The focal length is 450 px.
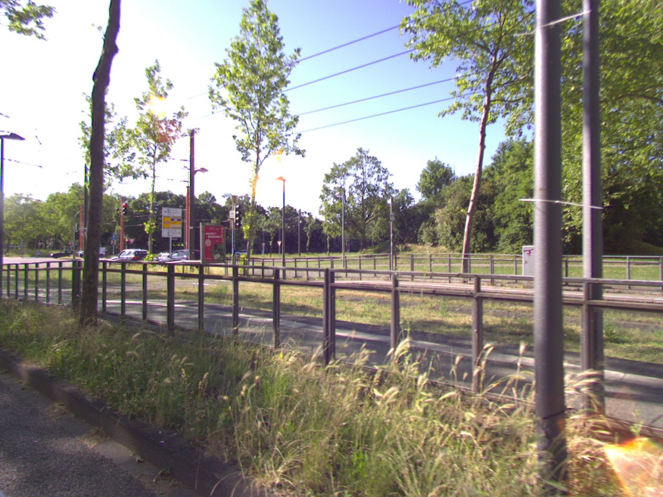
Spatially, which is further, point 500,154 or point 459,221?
point 500,154

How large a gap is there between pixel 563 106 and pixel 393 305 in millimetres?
8828

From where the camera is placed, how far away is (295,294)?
14.6 metres

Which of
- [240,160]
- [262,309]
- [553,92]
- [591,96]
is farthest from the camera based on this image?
[240,160]

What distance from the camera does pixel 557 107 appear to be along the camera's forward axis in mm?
2196

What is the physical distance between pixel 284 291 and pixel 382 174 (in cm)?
3722

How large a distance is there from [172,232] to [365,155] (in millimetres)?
23446

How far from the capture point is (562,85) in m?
2.15

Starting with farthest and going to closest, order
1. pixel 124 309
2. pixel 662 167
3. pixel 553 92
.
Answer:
pixel 662 167, pixel 124 309, pixel 553 92

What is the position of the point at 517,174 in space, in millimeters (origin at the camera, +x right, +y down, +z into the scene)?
(16602, -6466, 40756)

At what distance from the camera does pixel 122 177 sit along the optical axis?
116 ft

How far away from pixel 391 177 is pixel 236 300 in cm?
4221

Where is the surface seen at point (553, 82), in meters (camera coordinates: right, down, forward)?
(1.06, -0.77, 2.17)

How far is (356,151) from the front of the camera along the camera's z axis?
5103 cm

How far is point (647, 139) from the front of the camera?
2480cm

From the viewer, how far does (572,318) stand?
9.65 meters

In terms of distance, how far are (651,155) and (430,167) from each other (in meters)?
35.3

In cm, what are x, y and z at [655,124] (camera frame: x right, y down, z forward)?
(1695, -630, 2398)

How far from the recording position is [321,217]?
50.4 m

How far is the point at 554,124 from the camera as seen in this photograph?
2.21 meters

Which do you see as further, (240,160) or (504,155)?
(504,155)

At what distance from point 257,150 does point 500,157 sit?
3396 centimetres

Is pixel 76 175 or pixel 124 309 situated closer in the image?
pixel 124 309
